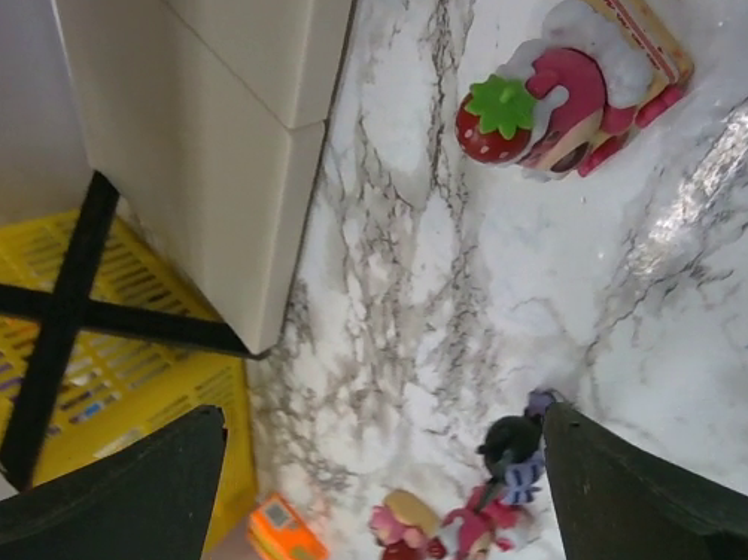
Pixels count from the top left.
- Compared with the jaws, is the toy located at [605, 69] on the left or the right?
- My answer: right.
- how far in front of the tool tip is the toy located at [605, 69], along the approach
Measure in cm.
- 7.9 cm along the approach axis.
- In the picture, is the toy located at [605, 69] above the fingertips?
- Yes.
